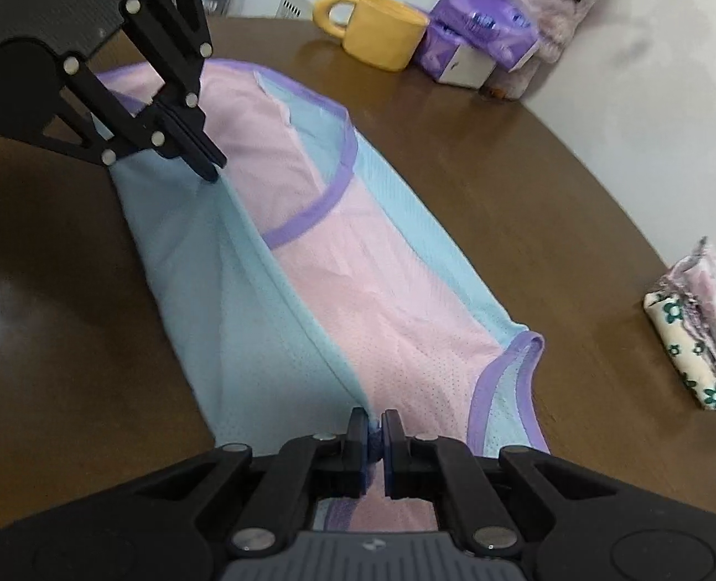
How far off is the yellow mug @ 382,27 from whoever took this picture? Roughly 43.2 centimetres
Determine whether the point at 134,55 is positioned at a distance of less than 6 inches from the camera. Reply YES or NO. NO
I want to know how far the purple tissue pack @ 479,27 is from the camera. Roughly 44.2 centimetres
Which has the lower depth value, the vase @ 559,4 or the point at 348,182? The point at 348,182
